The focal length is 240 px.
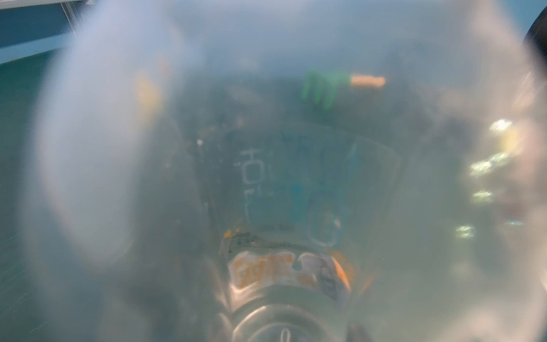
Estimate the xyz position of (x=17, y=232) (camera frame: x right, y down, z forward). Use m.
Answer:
(-0.166, 0.038, 0.167)

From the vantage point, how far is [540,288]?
0.427 ft

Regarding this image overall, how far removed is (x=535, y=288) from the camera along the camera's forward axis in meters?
0.120

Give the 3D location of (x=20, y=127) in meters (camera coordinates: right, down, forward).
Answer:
(-0.242, -0.038, 0.253)

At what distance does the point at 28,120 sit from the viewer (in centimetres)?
26.1

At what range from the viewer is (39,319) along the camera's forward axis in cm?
12.7

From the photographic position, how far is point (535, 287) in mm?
120

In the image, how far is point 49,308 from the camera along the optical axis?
0.427 ft

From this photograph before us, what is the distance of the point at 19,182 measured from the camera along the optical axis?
19.9cm

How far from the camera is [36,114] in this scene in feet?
0.886

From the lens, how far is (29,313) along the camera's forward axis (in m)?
0.129
